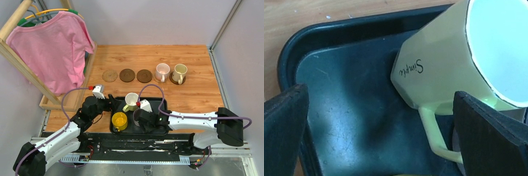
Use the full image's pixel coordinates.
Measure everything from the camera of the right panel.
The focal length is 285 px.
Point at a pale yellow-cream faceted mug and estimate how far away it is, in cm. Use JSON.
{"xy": [449, 65], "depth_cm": 17.9}
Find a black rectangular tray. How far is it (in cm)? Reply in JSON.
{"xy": [290, 57], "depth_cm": 20.8}
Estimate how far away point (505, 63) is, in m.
0.213
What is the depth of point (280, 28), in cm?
22.8
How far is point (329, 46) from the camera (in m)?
0.241
